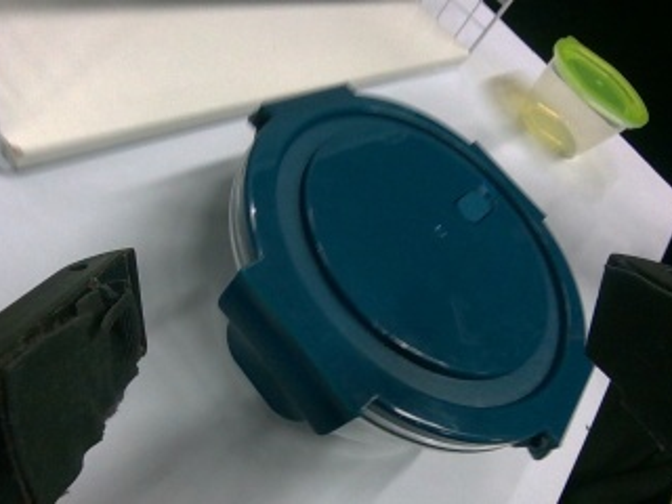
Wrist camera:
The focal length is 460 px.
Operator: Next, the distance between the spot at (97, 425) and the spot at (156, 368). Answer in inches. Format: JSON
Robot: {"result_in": 3.9}
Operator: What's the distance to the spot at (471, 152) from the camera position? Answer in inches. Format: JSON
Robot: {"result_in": 8.4}
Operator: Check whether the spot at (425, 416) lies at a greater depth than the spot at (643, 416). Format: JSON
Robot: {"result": true}
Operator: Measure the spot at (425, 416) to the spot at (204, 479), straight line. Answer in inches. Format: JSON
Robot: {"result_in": 3.2}
